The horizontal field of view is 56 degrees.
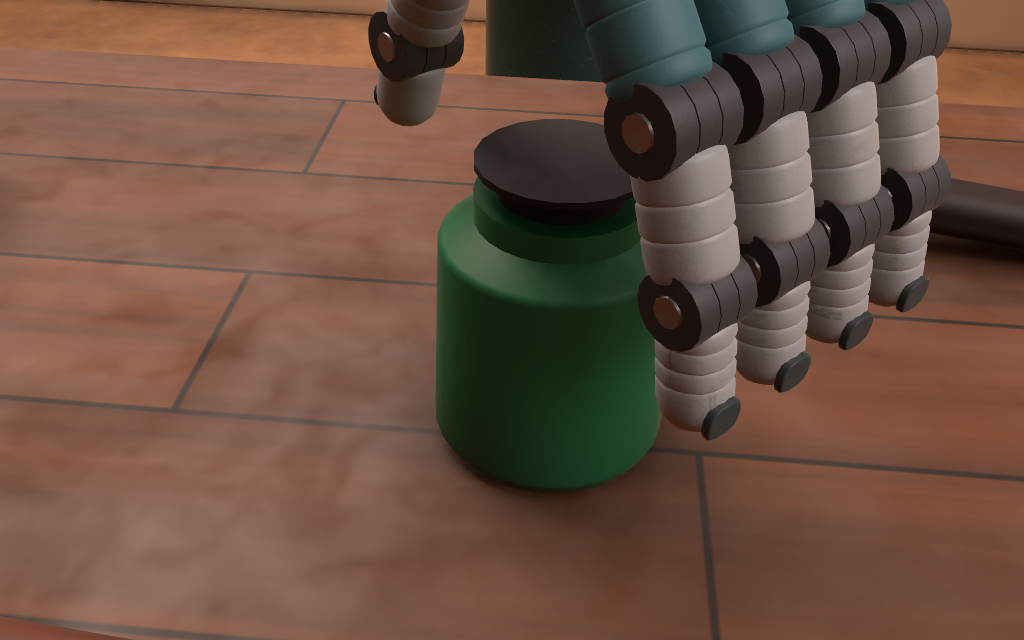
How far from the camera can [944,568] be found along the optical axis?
26.4 cm

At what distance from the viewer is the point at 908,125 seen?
204 mm

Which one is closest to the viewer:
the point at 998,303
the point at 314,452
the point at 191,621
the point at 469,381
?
the point at 191,621

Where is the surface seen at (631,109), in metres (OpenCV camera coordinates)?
(0.020, -0.036, 0.164)

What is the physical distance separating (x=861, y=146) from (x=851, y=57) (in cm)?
1.8

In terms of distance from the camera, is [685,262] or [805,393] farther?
[805,393]

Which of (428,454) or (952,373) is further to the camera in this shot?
(952,373)

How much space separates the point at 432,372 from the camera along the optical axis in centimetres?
32.5

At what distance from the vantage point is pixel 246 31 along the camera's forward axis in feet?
8.322

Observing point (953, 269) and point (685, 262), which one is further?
point (953, 269)

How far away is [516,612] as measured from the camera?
24.9cm

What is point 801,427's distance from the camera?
1.011 feet

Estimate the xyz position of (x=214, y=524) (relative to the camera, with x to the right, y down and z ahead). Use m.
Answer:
(-0.084, 0.057, 0.270)

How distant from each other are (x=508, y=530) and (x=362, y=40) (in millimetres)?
2402

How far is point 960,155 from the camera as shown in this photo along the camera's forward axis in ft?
1.528

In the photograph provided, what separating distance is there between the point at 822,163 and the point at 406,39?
0.426 feet

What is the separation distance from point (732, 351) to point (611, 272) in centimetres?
6.8

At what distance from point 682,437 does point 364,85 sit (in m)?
0.298

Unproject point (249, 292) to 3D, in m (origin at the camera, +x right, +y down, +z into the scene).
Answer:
(-0.098, -0.010, 0.360)

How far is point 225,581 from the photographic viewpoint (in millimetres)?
254

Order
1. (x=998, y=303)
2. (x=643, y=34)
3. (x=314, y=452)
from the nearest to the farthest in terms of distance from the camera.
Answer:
(x=643, y=34) < (x=314, y=452) < (x=998, y=303)

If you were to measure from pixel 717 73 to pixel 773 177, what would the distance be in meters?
0.025

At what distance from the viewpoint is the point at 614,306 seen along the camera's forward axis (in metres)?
0.245
